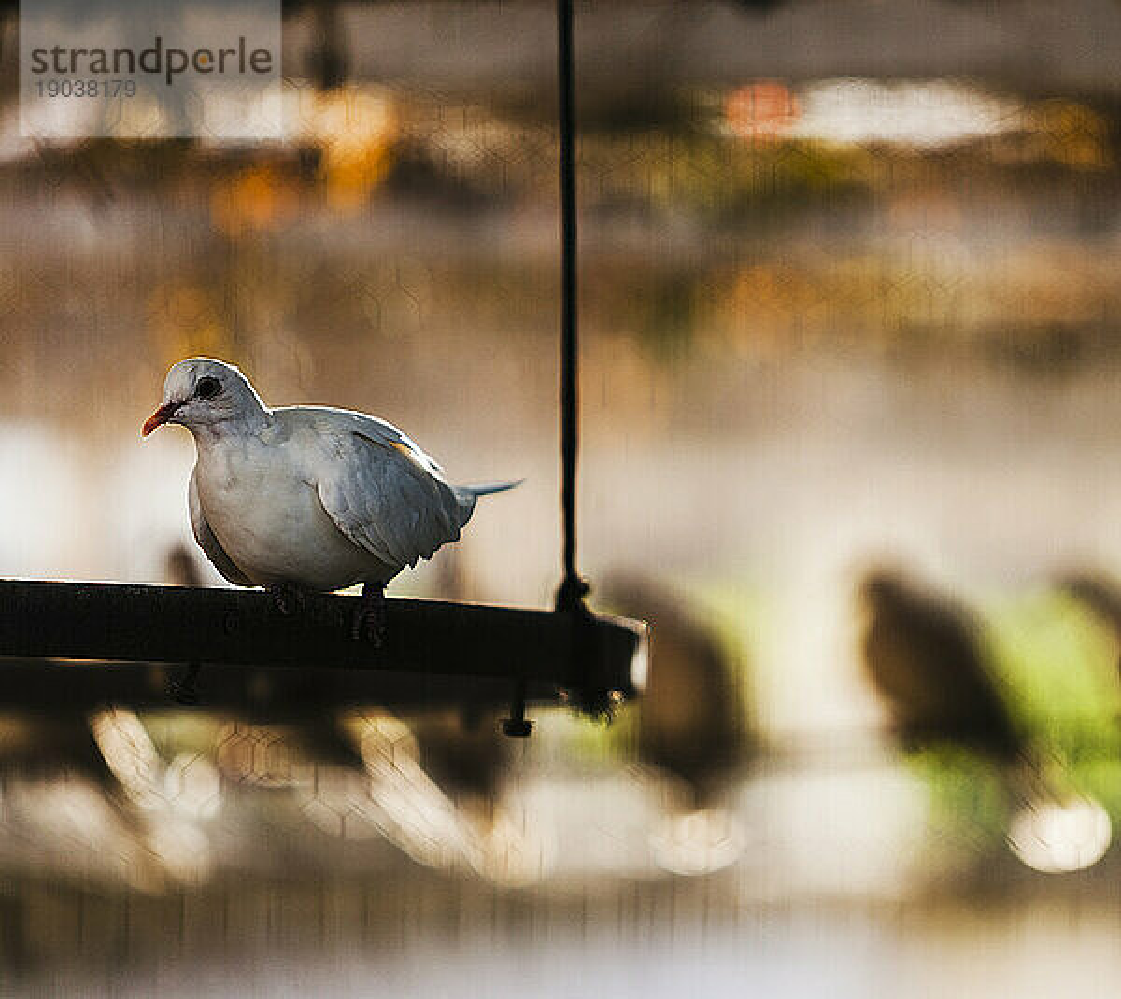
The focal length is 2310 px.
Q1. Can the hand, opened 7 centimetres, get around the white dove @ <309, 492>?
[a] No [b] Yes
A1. [a]

